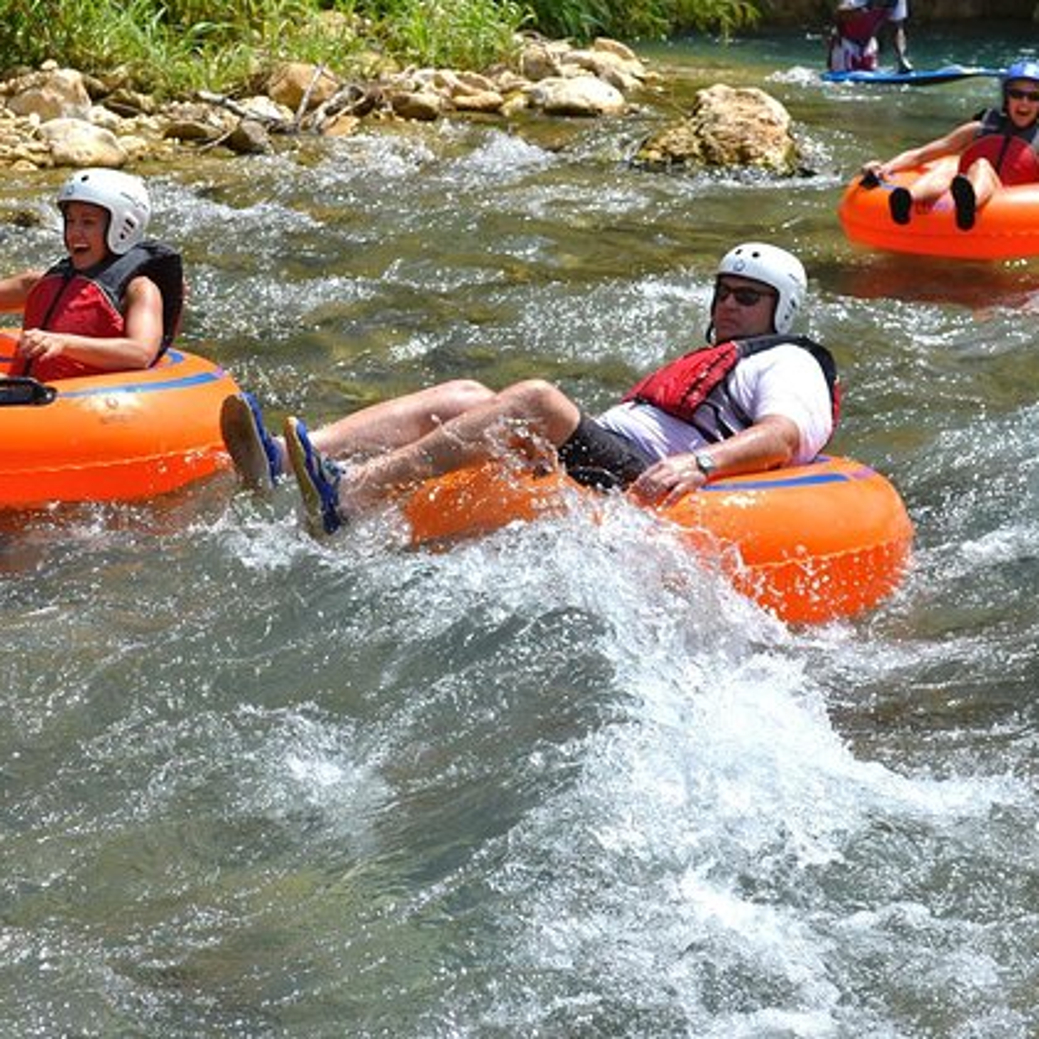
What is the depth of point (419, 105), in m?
13.422
